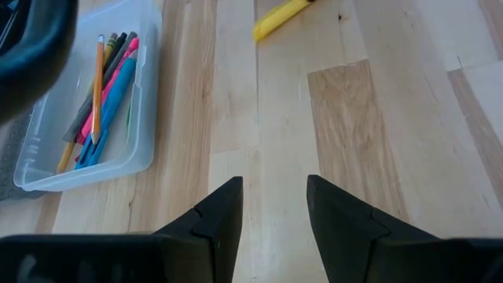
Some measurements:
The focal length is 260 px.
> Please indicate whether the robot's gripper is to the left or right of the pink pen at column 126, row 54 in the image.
right
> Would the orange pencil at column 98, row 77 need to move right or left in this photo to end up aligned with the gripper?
right
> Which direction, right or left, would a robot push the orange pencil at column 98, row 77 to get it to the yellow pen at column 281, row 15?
right
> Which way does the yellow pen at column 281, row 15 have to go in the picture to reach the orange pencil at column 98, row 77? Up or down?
down
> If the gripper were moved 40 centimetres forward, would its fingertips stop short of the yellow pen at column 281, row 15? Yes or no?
no
